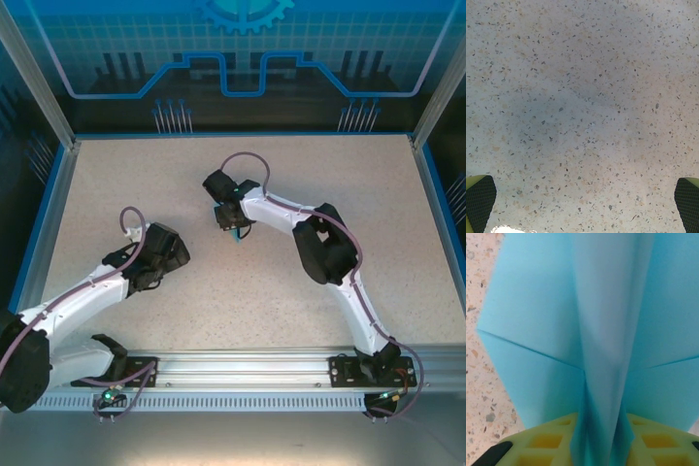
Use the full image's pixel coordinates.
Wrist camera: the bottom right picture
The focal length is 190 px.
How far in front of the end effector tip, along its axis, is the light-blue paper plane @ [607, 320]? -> 0.4 in.
